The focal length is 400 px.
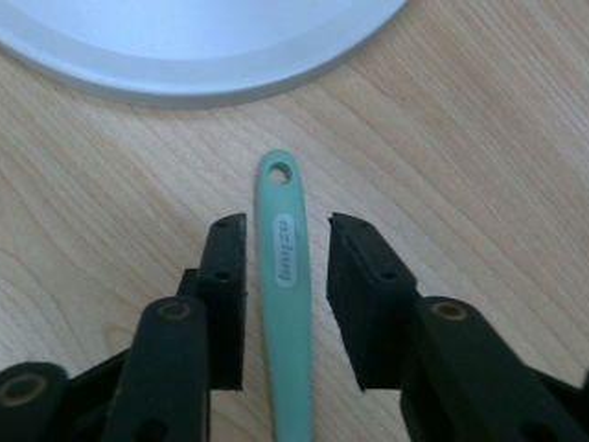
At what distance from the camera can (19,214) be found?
128mm

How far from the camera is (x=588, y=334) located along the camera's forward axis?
16.1 cm

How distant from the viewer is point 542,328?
15.8 cm

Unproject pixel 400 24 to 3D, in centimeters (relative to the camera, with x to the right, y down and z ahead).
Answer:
(4.0, -7.4, 15.6)

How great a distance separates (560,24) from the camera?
0.548 feet

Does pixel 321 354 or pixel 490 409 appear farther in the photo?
pixel 321 354

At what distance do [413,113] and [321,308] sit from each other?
8.0cm

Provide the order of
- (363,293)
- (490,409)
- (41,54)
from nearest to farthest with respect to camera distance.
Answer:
(490,409) < (363,293) < (41,54)

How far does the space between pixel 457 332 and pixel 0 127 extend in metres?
0.151

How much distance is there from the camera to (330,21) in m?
0.140

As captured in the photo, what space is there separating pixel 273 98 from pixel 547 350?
13.8cm

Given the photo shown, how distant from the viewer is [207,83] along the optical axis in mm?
132

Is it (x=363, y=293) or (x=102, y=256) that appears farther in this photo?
(x=102, y=256)

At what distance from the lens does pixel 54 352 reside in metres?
0.128

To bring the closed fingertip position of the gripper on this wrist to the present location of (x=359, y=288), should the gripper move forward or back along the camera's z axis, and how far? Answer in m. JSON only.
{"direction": "back", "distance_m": 0.030}

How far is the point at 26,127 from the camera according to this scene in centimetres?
13.0

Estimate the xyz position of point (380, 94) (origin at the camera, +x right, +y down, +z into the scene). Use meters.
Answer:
(0.031, -0.047, 0.153)

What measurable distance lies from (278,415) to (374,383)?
66 millimetres

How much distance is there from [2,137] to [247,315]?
0.105 meters

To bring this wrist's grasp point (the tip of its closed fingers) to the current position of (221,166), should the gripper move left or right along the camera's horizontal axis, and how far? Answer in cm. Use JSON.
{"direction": "left", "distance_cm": 2.4}

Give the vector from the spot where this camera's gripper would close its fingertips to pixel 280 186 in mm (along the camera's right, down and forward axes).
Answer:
(-3, -18, 25)

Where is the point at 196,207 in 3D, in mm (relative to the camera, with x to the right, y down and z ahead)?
(-35, -5, 139)

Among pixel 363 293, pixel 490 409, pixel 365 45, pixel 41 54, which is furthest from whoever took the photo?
pixel 365 45

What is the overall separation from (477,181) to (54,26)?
6.27 inches

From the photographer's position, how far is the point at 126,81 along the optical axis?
0.127 metres

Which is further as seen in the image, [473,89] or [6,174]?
[473,89]

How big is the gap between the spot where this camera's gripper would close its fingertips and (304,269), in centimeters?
2.7
